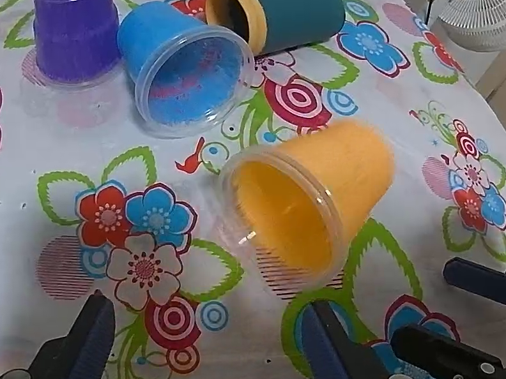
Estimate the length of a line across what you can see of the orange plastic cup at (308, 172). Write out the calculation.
True size ≈ 9.0 cm
Edge pixels: (257, 258), (338, 123)
Apparent size = sqrt((338 - 257)^2 + (258 - 123)^2) = 157 px
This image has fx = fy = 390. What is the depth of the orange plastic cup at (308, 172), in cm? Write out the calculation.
Depth = focal length * true size / apparent size = 390 * 9.0 / 157 = 22.4 cm
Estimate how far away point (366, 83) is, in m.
0.307
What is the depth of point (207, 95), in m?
0.268
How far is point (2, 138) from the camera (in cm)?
24.2
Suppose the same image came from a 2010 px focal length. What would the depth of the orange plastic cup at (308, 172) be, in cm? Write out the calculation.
Depth = focal length * true size / apparent size = 2010 * 9.0 / 157 = 115.2 cm
